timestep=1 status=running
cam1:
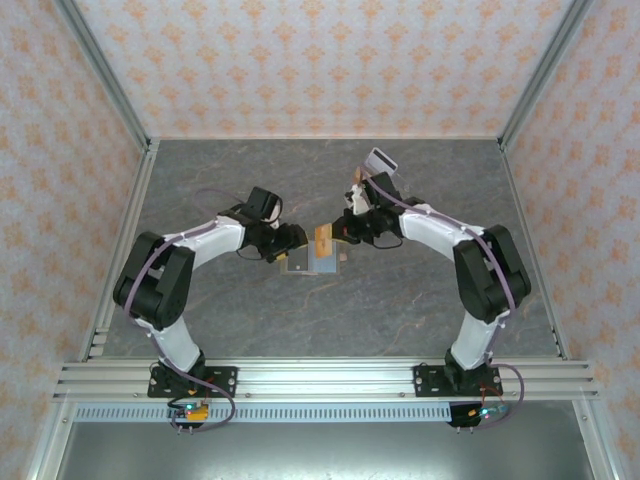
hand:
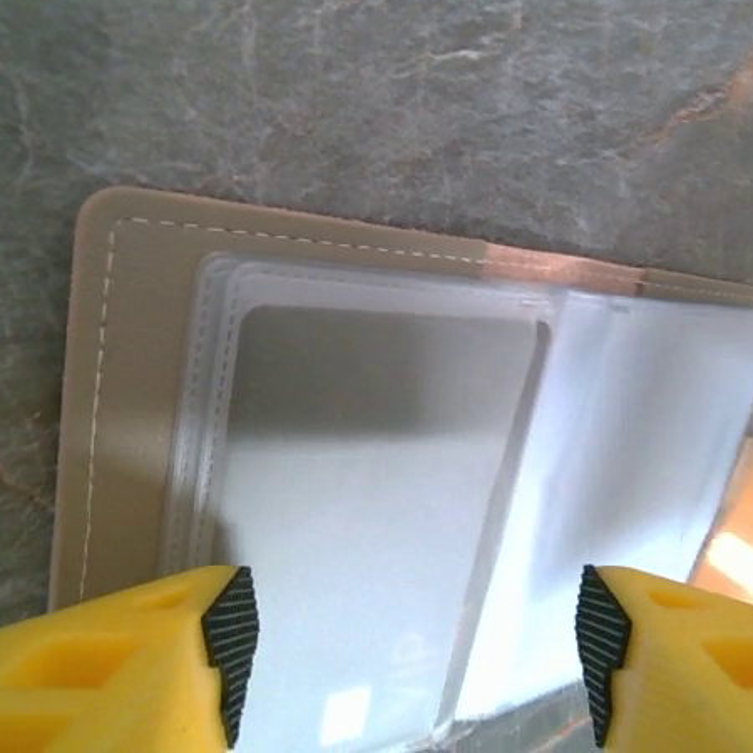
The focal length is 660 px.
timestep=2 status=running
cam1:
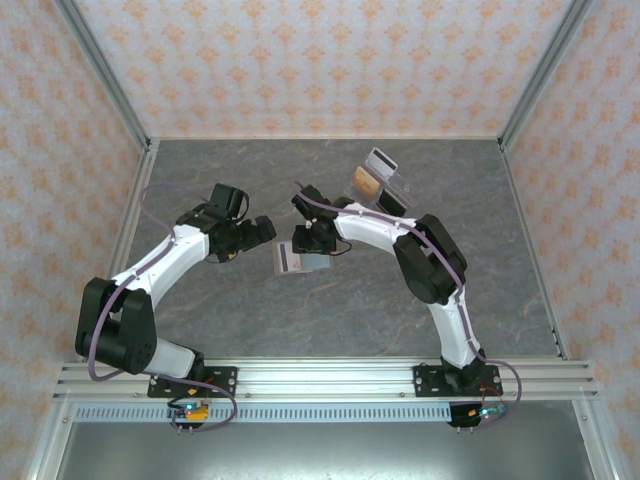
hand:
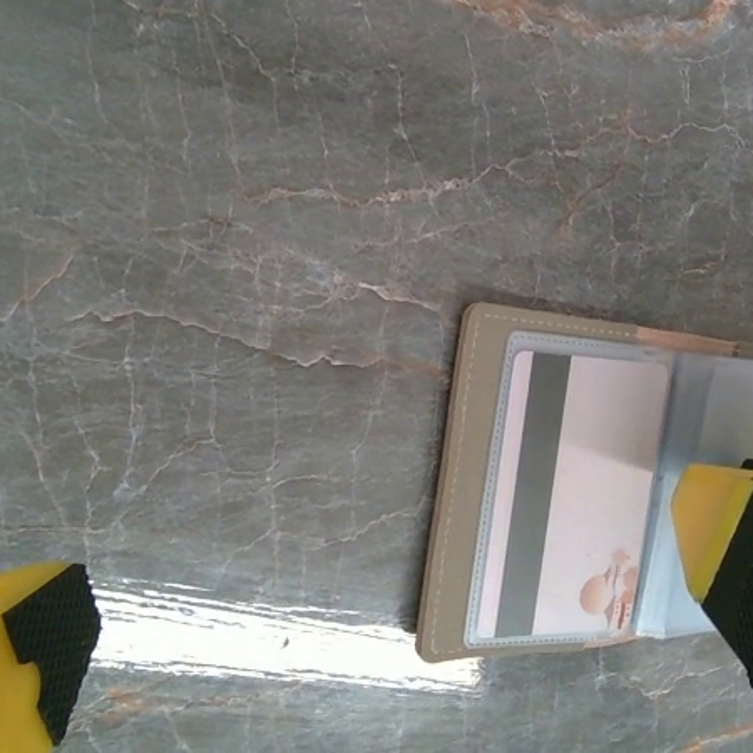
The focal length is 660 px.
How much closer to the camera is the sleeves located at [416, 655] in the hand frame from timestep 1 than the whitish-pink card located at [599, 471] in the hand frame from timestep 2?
7.7 cm
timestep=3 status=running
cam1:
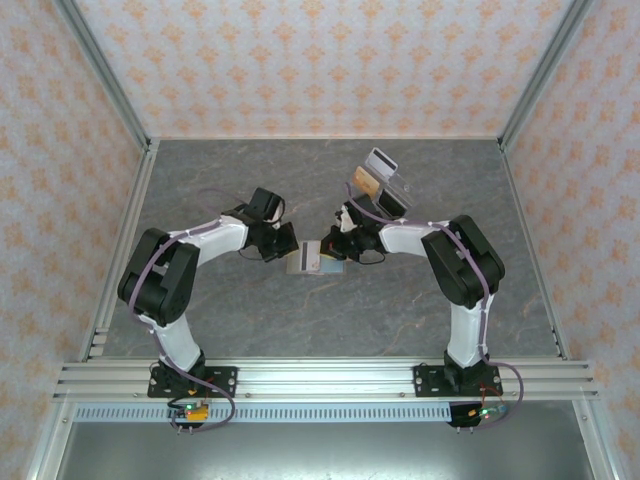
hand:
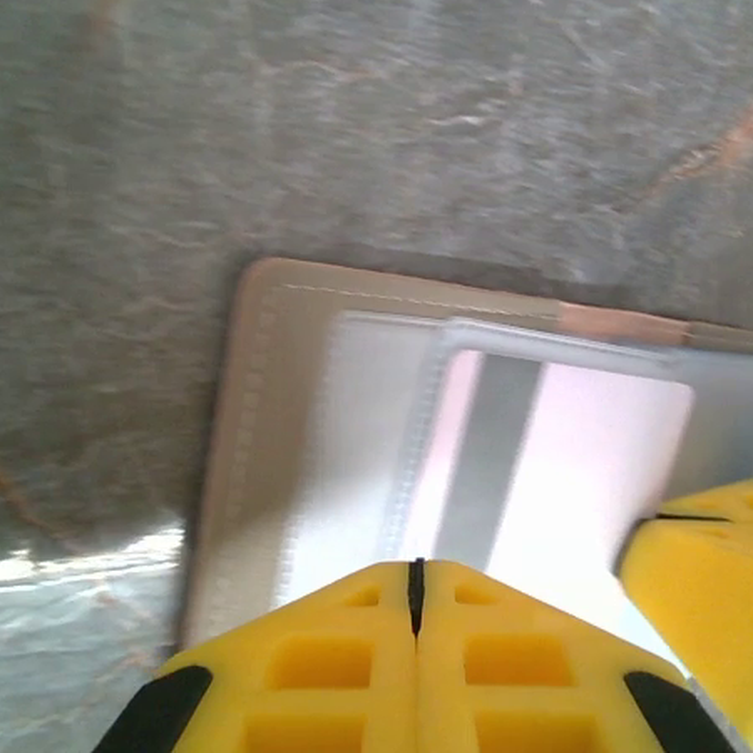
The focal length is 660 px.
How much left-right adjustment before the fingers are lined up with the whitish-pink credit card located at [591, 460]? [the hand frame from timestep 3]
right 3.6 cm
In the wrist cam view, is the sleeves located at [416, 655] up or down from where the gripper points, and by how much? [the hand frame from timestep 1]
down 3.3 cm
